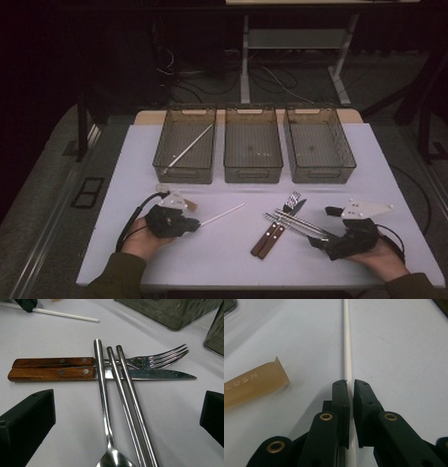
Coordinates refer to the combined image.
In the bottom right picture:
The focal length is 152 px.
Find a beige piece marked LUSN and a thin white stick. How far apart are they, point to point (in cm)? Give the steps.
Beige piece marked LUSN: at (236, 391), depth ≈ 9.2 cm
Thin white stick: at (347, 351), depth ≈ 12.9 cm
Difference in the image plane ≈ 7.7 cm
Depth difference = 12.9 - 9.2 = 3.7 cm
Straight-line distance = √(difference in the image plane² + depth difference²) = √(7.7² + 3.7²) = 8.5 cm
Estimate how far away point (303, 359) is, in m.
0.122
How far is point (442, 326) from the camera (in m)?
0.155
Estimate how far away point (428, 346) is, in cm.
14.2
